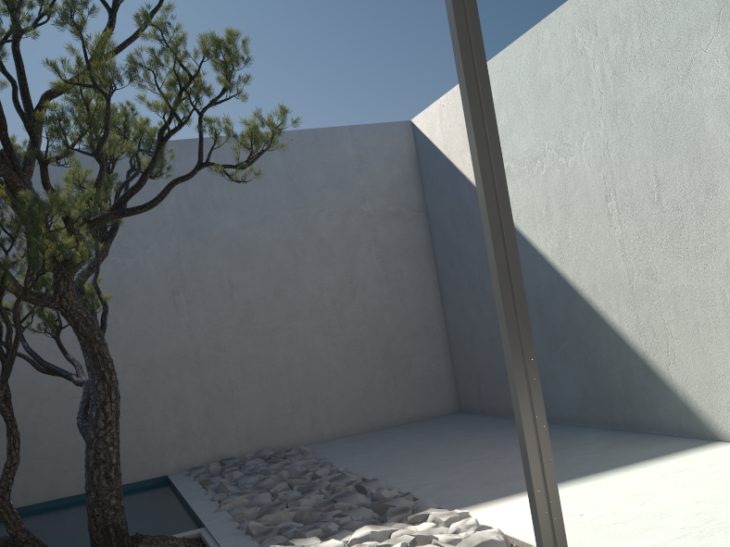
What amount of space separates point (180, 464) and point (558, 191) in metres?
5.96

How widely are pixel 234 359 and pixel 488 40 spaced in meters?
5.91

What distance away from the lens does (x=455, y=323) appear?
741 centimetres

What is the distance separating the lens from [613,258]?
4.36 feet

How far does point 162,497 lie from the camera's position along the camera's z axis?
5931 millimetres

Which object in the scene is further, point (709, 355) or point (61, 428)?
point (61, 428)

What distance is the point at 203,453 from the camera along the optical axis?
6783 mm

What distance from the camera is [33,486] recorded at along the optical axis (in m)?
6.34

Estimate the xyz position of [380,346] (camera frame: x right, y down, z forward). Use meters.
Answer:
(0.14, 0.66, 7.39)

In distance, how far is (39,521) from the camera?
19.0 ft

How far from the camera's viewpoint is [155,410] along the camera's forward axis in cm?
670

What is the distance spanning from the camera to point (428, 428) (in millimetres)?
6790

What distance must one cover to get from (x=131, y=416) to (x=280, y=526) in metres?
2.90

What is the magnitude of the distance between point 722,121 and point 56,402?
6036mm

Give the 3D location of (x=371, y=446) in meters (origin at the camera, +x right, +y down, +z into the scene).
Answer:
(0.05, 1.36, 6.36)

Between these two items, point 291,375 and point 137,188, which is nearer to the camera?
point 137,188

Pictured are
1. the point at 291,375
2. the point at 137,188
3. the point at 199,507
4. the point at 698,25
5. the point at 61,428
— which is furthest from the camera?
the point at 291,375

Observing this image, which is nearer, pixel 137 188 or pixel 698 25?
pixel 698 25

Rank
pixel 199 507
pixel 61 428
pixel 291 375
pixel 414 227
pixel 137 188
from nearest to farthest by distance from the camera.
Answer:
pixel 137 188
pixel 199 507
pixel 61 428
pixel 291 375
pixel 414 227

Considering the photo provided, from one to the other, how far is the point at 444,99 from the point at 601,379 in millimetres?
5975

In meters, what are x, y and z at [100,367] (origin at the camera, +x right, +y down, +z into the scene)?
(-1.25, 0.45, 3.85)

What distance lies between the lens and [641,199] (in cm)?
136

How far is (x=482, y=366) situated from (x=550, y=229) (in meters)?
5.84
